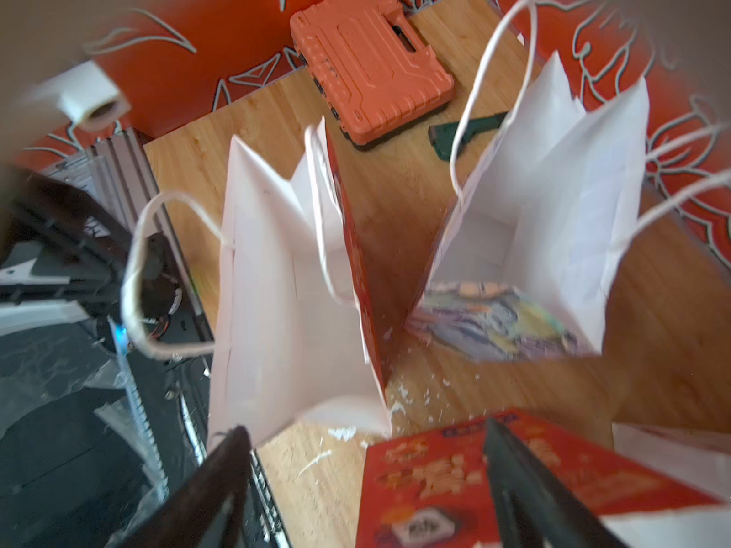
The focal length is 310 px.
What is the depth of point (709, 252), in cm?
47.9
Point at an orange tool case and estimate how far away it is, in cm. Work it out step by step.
Location: (382, 81)
Edges: (318, 88), (416, 33)
Size in the image = sqrt((416 - 318)^2 + (88 - 33)^2) = 112 px
True size: about 19.6 cm
Depth = focal length * true size / size in the image = 310 * 19.6 / 112 = 54.2 cm
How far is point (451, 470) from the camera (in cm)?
27.7
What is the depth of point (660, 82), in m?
0.458
